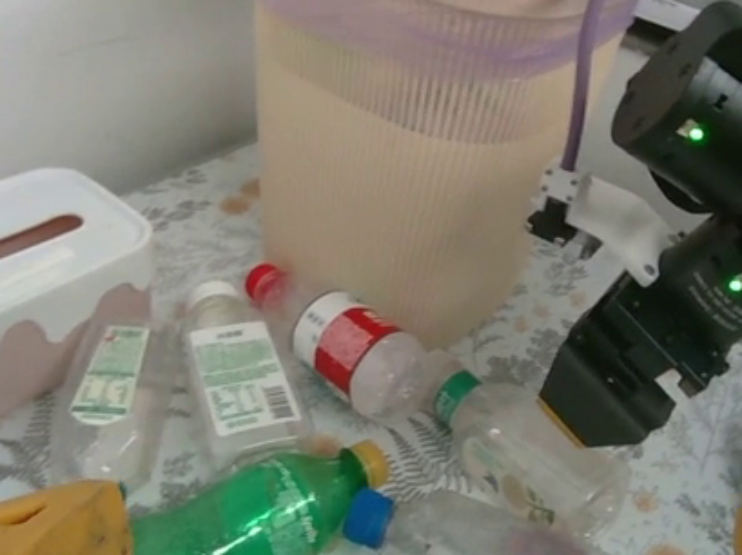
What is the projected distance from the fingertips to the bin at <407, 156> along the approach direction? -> The bin at <407, 156>: 37.5 cm.
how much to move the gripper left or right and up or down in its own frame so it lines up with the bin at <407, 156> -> It's 1.2 cm to the left and 7.4 cm down.
